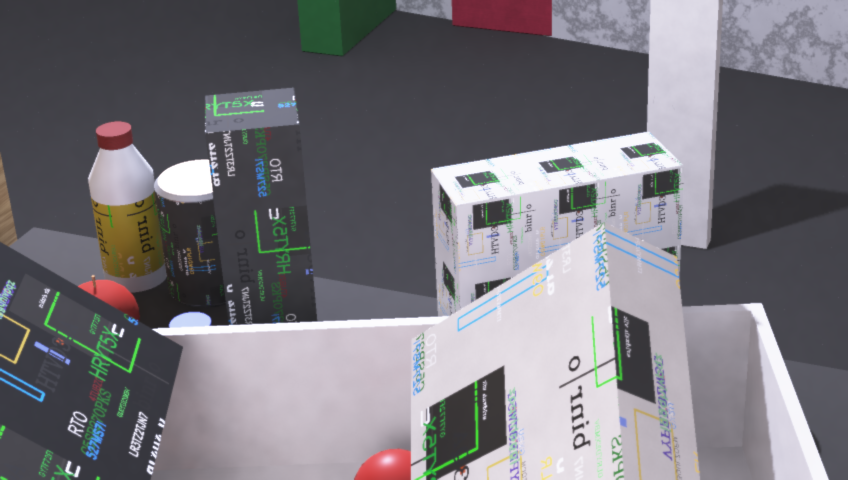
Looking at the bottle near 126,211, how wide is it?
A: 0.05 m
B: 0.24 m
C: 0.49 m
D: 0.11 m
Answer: A
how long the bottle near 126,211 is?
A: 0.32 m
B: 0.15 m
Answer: B
